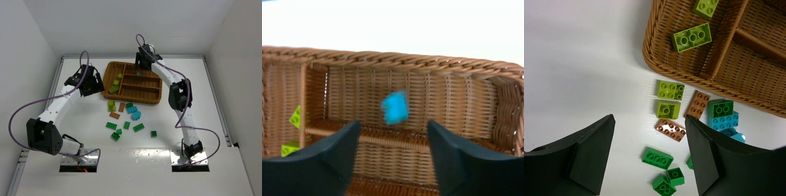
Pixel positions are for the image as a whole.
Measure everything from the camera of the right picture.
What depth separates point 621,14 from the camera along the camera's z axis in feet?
0.863

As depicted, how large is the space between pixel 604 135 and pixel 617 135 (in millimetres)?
206

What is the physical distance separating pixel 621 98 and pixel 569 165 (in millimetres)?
231

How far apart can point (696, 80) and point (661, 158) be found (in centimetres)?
18.9

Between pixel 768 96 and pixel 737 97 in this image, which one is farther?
pixel 768 96

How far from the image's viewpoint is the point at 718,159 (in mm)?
75

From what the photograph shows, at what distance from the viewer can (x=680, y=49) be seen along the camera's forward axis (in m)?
0.275

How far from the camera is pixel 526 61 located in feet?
0.833

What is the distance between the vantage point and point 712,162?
0.083m

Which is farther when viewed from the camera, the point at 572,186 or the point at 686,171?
the point at 686,171

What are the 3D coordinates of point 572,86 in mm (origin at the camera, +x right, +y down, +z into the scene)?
(-146, -21, 278)

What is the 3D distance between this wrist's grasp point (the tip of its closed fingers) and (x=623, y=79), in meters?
0.162

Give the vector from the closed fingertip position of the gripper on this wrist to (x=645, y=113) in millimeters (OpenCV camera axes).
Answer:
(-15, 11, 169)

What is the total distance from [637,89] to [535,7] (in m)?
0.198

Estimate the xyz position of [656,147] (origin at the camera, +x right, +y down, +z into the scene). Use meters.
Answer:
(0.000, 0.106, 0.344)

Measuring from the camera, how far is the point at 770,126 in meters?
0.394

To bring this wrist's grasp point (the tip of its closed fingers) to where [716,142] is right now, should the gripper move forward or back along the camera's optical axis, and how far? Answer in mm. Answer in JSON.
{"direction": "back", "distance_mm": 67}

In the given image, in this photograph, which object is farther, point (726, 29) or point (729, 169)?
point (726, 29)

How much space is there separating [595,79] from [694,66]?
0.600 ft

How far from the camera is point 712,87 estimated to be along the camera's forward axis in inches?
10.63

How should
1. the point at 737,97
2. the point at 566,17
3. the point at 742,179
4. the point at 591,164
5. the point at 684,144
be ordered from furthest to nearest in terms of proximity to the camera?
the point at 684,144 > the point at 737,97 > the point at 566,17 > the point at 591,164 > the point at 742,179

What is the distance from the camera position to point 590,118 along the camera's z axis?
0.980ft

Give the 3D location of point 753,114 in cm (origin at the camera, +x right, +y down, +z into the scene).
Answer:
(22.6, 3.8, 37.3)

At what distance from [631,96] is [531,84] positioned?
165mm

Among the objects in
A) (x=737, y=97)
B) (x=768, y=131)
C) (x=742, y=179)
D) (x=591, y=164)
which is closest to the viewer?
(x=742, y=179)

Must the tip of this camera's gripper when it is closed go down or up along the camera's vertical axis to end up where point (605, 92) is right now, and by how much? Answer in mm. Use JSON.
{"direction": "up", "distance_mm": 28}

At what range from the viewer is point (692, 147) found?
4.88 inches
